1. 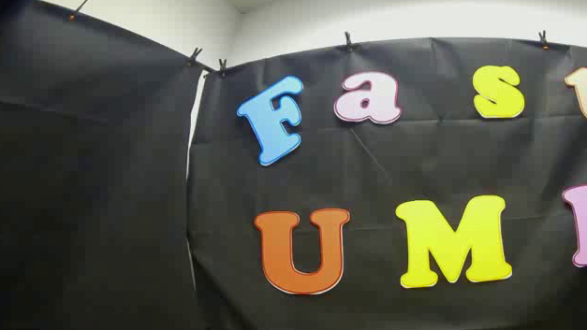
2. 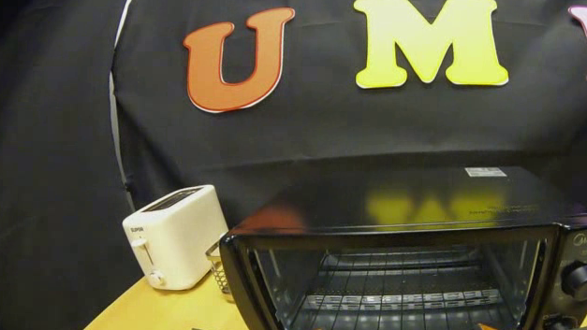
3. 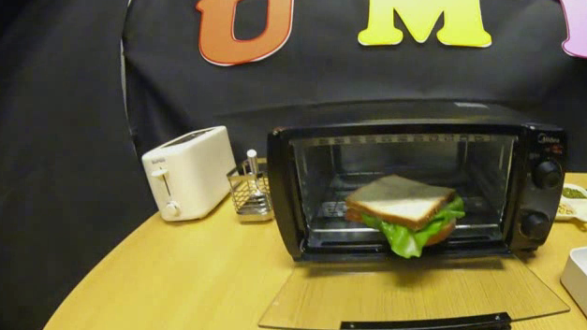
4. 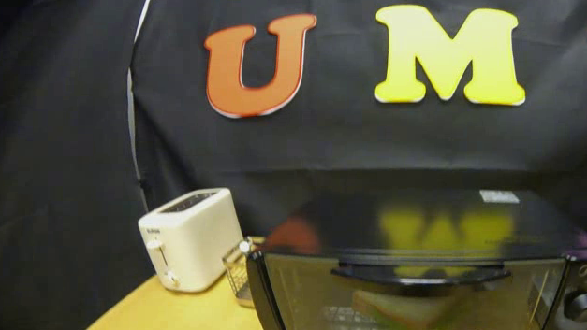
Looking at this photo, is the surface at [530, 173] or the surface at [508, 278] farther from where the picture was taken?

the surface at [530, 173]

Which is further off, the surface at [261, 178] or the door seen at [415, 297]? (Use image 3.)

the surface at [261, 178]

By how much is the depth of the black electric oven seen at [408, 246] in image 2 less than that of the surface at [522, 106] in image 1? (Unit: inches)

22.7 inches

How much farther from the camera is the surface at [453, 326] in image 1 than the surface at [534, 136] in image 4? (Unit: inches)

5.1 inches

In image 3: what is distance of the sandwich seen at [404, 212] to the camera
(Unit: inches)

around 12.0 inches

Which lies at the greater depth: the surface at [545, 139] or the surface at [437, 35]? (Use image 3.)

the surface at [437, 35]

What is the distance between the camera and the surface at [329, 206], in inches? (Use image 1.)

around 34.5 inches

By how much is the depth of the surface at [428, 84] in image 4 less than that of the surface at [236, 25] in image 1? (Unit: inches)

42.0 inches

